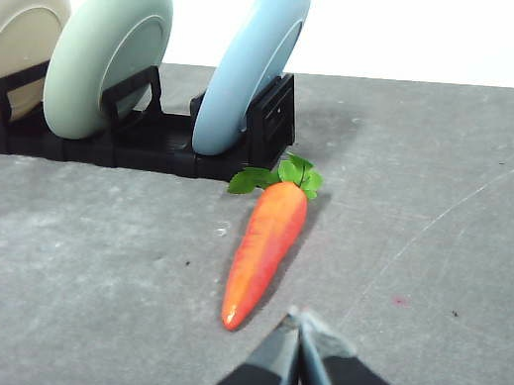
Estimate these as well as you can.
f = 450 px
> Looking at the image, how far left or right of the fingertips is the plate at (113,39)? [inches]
It's 6.4 inches left.
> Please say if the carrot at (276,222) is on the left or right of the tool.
Going by the photo, left.
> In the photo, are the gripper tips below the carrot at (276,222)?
Yes.
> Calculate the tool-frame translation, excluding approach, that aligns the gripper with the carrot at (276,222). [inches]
Move 0.7 inches left and 1.5 inches down.
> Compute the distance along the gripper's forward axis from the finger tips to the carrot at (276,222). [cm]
Close to 19.8 centimeters.
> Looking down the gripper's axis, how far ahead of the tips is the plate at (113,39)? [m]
I'd say 0.311 meters.
